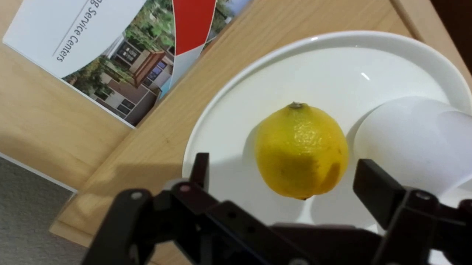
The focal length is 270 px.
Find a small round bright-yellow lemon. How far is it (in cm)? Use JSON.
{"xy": [302, 151], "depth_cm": 18.5}
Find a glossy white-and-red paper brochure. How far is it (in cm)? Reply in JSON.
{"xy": [125, 63], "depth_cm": 23.8}
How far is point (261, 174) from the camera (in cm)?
21.2
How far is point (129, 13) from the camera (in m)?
0.22
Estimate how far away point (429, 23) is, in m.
0.20
